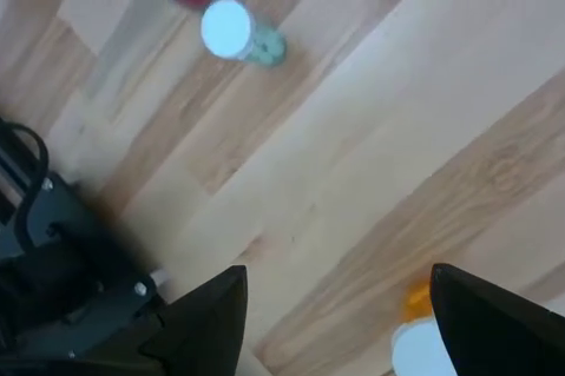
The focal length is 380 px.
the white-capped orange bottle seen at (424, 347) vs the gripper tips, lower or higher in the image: lower
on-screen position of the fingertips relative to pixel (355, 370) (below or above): above
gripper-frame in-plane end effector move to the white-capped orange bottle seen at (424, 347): right: 5 centimeters / down: 7 centimeters
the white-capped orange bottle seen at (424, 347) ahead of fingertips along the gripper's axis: 6 centimeters
